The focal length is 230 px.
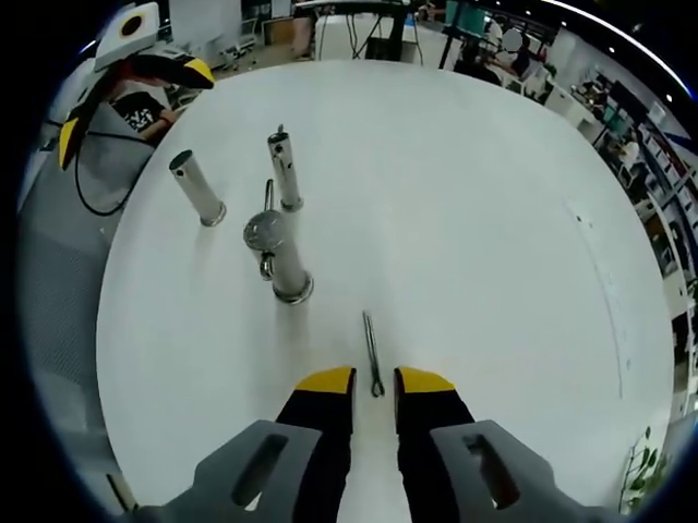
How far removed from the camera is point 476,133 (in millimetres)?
255

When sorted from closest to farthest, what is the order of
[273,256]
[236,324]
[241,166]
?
[273,256] → [236,324] → [241,166]

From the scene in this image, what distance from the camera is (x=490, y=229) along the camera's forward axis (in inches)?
7.15

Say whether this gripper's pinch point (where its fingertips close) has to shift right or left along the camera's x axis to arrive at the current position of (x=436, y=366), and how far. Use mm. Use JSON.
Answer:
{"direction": "right", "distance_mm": 42}

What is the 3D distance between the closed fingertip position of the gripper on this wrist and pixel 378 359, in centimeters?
1.0

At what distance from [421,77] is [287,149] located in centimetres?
41.6

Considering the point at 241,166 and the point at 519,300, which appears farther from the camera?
the point at 241,166

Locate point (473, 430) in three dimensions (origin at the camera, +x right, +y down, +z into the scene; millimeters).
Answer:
(37, 55, 56)

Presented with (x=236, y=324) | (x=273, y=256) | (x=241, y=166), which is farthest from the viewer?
(x=241, y=166)

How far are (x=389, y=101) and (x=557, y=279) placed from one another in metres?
0.308

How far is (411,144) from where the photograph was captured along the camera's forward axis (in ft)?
0.728

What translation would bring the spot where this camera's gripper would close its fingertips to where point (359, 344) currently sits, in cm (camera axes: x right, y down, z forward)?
(-0.7, -1.4, 0.9)

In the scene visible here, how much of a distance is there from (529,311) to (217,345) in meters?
0.236

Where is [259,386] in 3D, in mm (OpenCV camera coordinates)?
(-64, 74, 118)

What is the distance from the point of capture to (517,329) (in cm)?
14.5

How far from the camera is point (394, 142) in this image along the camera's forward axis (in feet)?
0.722

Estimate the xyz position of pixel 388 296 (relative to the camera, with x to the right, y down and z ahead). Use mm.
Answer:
(16, 20, 149)

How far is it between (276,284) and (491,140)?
0.325m

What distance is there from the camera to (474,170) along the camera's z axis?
0.215 m

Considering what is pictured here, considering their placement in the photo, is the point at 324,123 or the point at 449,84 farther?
the point at 449,84

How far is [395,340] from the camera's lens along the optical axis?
13.7 centimetres

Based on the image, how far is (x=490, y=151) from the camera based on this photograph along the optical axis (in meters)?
0.238

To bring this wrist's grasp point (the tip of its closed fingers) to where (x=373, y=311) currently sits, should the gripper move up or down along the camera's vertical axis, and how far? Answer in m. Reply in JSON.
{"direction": "up", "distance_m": 0.033}

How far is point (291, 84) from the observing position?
0.286 meters

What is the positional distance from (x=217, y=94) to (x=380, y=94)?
0.317m

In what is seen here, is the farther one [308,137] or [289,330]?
[308,137]

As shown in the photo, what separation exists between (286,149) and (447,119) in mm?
258
